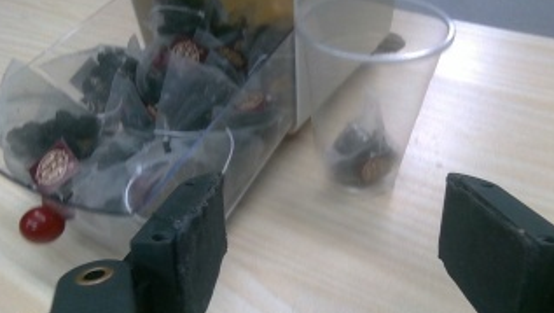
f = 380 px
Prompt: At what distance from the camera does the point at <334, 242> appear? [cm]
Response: The point at <334, 242> sits about 19.7 centimeters away.

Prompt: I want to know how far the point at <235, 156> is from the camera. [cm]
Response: 18.6 centimeters, roughly.

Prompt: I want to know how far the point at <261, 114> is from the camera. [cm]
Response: Maybe 19.5 centimeters.

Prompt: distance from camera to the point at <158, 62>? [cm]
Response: Estimated at 21.9 centimeters.

